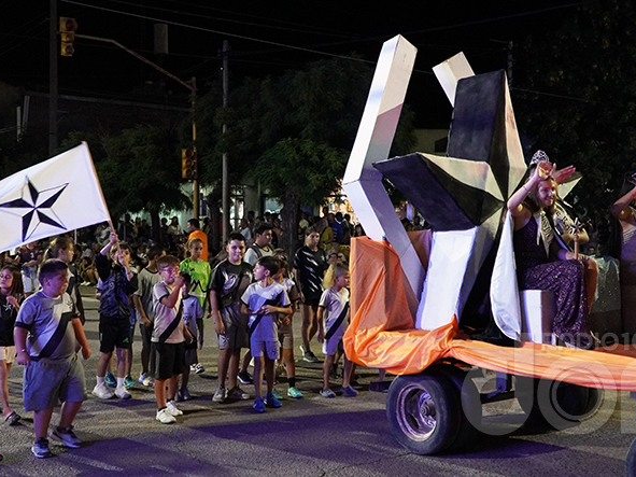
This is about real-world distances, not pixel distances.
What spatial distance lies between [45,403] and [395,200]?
14479 mm

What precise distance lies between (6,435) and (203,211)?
26236mm

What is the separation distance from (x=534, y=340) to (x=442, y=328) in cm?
70

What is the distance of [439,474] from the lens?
234 inches

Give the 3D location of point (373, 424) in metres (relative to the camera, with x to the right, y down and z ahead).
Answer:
(0.53, 1.75, 7.45)

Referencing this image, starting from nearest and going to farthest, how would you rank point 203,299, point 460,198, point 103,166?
1. point 460,198
2. point 203,299
3. point 103,166

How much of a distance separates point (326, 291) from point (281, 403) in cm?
152

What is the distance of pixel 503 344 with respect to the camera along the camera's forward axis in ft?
20.9

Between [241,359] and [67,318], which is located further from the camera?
[241,359]

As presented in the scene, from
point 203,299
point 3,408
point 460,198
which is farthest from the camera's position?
point 203,299

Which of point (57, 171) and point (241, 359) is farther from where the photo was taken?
point (241, 359)

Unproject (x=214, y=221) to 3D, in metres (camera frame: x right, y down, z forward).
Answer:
(-3.46, -0.58, 26.48)

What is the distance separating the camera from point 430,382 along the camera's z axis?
21.1 ft

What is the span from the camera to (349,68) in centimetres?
1921

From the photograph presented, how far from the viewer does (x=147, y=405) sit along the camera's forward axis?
8158 millimetres

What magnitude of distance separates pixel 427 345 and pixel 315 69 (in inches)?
535

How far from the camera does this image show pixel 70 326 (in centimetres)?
647

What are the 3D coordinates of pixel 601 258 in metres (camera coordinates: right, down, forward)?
(2.44, 0.18, 6.88)

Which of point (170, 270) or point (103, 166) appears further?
point (103, 166)

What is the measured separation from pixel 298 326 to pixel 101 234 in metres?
13.2

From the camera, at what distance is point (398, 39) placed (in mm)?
7053

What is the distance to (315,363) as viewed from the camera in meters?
10.9

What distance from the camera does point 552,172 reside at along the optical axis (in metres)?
6.57
